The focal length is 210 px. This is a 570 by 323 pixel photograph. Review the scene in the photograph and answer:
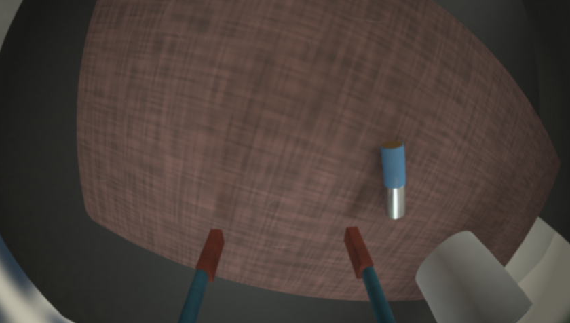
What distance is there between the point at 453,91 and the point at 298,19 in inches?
4.37

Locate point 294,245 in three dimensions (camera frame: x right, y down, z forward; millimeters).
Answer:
(7, 62, 148)

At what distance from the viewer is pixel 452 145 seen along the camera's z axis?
120 mm

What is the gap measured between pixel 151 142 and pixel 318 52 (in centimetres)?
11.7

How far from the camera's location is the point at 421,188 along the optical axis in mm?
132

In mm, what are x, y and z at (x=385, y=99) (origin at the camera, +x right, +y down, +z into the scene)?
(59, -36, 111)

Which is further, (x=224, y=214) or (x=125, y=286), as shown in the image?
(x=125, y=286)

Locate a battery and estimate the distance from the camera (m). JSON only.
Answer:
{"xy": [393, 178], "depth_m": 0.114}

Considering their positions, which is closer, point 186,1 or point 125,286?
point 186,1

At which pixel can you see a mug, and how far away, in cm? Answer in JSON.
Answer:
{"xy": [468, 283], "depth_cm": 10.3}

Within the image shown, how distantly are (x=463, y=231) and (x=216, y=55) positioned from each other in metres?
0.252

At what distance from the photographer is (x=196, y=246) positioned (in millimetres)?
150

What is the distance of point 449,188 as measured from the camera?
0.433 feet

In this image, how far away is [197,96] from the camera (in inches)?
4.37

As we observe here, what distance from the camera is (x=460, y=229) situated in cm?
14.8

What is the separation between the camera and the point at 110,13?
0.087m

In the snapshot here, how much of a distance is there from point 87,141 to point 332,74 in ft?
0.620

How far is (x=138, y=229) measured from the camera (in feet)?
0.483

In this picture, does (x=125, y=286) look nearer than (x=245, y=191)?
No
